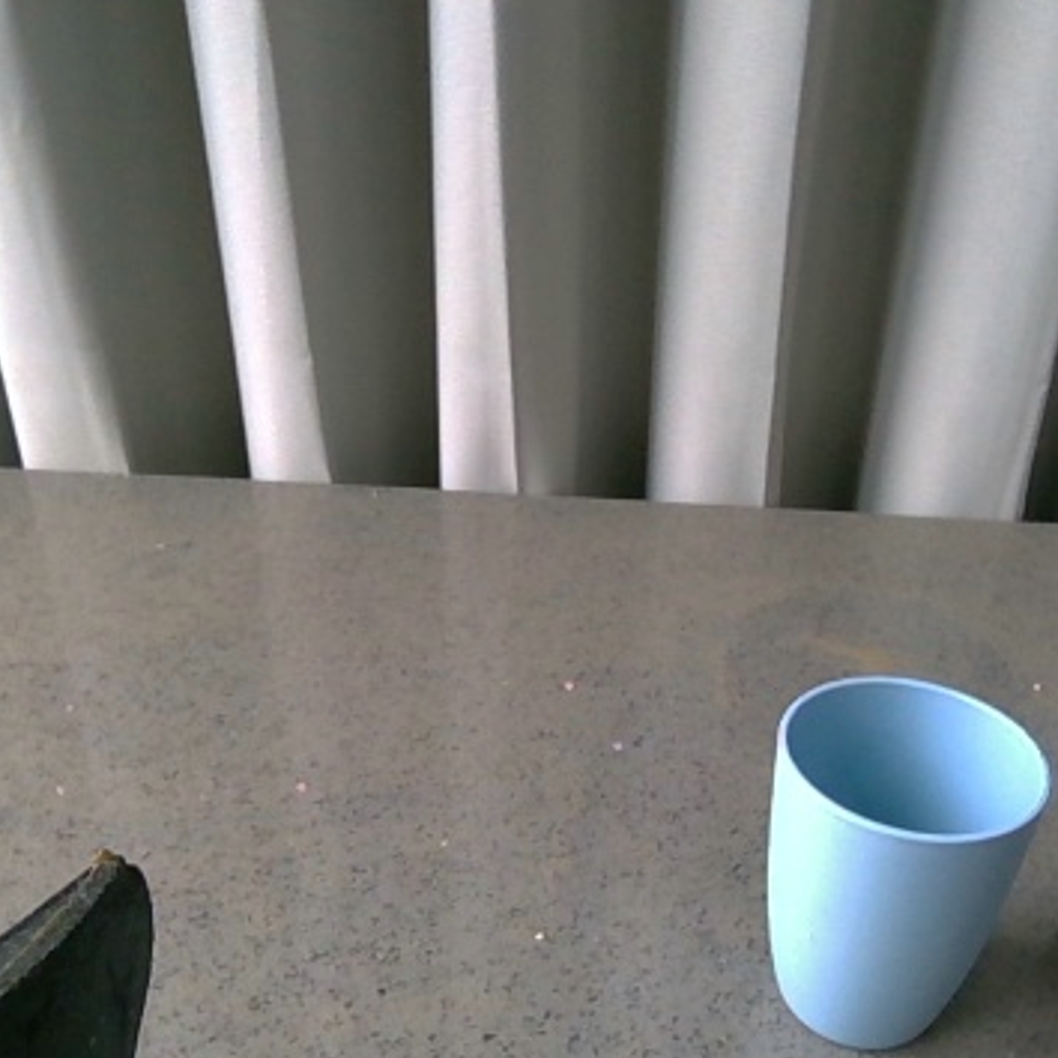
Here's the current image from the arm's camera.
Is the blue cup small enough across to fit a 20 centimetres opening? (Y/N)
Y.
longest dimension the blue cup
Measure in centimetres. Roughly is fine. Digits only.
12
